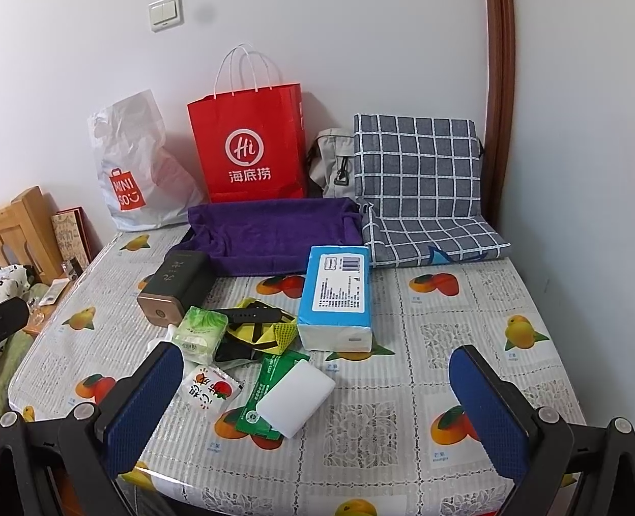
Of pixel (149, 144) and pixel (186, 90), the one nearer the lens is pixel (149, 144).
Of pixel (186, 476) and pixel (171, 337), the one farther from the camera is pixel (171, 337).
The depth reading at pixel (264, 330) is sixteen inches.
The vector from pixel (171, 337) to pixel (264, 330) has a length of five inches.
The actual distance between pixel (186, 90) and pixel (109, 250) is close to seventeen inches.
